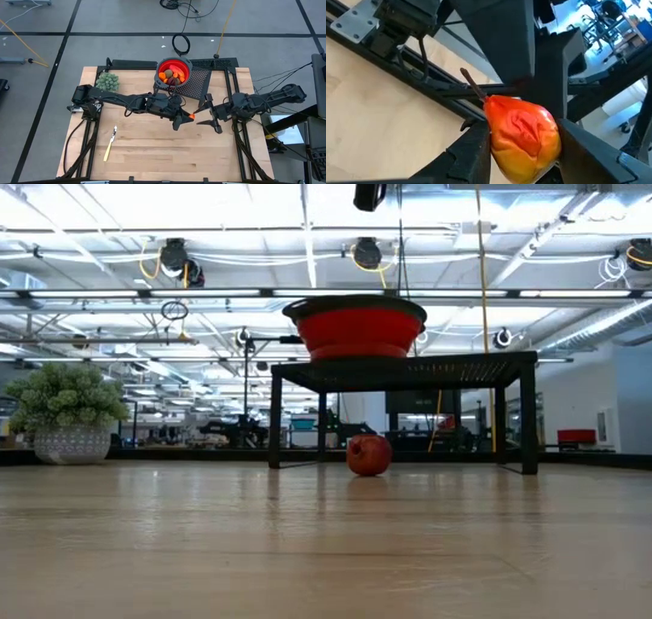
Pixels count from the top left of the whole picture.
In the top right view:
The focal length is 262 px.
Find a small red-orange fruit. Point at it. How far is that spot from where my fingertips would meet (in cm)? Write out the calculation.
Where the fingertips would meet: at (524, 128), depth ≈ 11.0 cm
Small red-orange fruit: at (521, 136), depth ≈ 9.1 cm
Forward = object depth - fingertip depth = 9.1 - 11.0 = -1.9 cm
Right of the fingertips ≈ -0.3 cm
Down from the fingertips ≈ 0.0 cm
Straight-line distance = sqrt(forward^2 + right^2 + down^2) = sqrt((-1.9)^2 + (-0.3)^2 + 0.0^2) = 1.9 cm
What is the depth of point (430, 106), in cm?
49.7
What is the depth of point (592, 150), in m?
0.076
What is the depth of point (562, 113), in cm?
14.0
